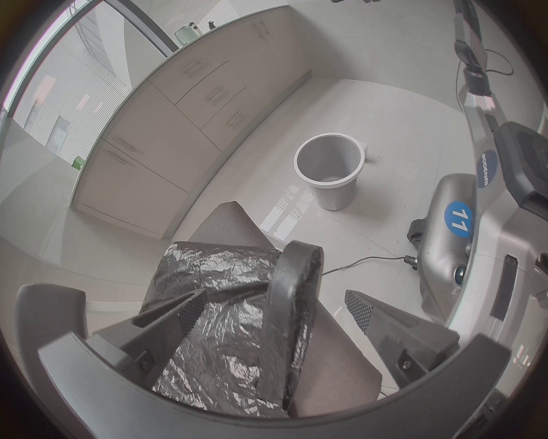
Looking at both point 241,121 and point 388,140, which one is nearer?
point 388,140

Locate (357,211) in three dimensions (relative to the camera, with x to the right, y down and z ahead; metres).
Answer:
(0.355, -0.036, 0.575)

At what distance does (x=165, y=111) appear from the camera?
1.889 ft

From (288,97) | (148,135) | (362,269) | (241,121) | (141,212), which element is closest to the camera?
(362,269)

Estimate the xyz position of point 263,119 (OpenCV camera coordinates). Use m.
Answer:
(-0.084, -0.849, 1.107)

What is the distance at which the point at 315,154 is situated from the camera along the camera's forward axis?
0.540 metres

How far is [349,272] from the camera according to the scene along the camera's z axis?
1.670 ft

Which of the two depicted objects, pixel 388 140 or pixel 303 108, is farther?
pixel 303 108

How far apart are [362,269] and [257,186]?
2.256 feet

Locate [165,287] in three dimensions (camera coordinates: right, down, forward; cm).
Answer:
(-16.9, 10.5, 18.7)

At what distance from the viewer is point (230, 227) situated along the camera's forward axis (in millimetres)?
228

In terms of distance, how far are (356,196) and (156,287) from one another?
72.6 cm

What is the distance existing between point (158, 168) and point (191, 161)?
0.705 feet

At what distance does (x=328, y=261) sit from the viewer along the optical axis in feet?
1.824

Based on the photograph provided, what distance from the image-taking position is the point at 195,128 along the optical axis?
0.753 metres

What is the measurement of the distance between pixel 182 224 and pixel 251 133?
904mm

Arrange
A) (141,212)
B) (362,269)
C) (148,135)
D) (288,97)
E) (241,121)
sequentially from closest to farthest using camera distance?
(362,269)
(148,135)
(141,212)
(241,121)
(288,97)

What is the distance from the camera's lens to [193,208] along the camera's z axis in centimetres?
104.5

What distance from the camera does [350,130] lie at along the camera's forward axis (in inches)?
29.00

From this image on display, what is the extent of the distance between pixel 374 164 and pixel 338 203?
32.2 centimetres

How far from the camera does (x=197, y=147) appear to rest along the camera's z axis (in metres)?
0.832

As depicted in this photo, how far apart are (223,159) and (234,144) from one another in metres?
0.148

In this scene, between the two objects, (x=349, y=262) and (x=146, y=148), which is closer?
(x=349, y=262)
